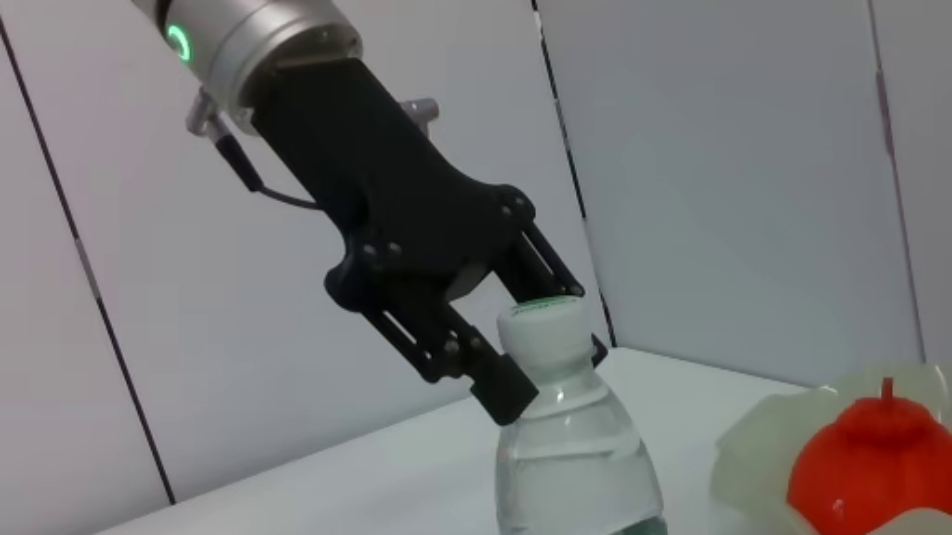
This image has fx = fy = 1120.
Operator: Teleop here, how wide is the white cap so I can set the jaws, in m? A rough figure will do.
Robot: 0.03 meters
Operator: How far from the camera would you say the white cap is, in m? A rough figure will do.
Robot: 0.38 meters
